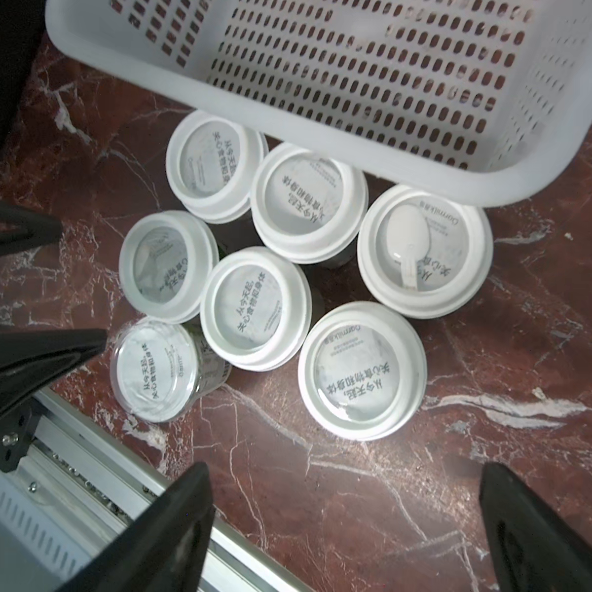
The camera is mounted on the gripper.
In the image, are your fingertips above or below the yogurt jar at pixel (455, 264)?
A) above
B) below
B)
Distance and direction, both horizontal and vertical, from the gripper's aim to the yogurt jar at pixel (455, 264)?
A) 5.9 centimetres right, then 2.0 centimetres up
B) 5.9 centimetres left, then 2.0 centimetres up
A)
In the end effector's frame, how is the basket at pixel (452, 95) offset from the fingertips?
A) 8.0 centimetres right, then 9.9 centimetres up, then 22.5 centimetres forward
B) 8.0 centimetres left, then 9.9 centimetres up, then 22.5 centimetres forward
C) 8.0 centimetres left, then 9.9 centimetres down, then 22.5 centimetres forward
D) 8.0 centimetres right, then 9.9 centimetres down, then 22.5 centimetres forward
A)
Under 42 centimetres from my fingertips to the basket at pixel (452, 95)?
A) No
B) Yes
B)
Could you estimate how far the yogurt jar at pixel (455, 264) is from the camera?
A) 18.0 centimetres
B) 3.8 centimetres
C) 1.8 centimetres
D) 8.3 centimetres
A)
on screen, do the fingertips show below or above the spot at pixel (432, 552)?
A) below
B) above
B)
